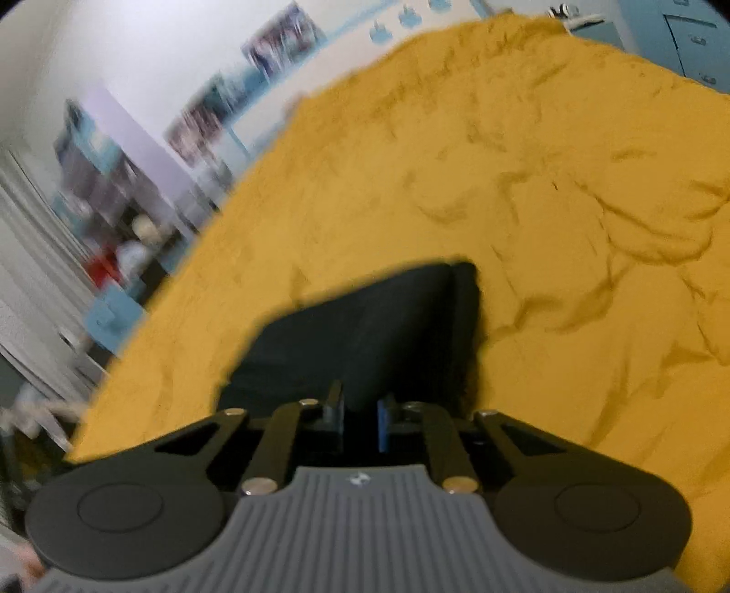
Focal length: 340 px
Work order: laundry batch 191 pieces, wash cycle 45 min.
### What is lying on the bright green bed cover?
The cover is mustard yellow; dark cloth lies on it.

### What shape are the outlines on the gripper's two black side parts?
Round.

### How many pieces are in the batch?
The laundry batch has 191 pieces.

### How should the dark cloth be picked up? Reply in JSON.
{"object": "dark cloth", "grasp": "pinch a raised fold", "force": "gentle", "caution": "avoid pinching the cover underneath"}

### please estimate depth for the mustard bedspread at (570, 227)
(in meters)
0.23 m

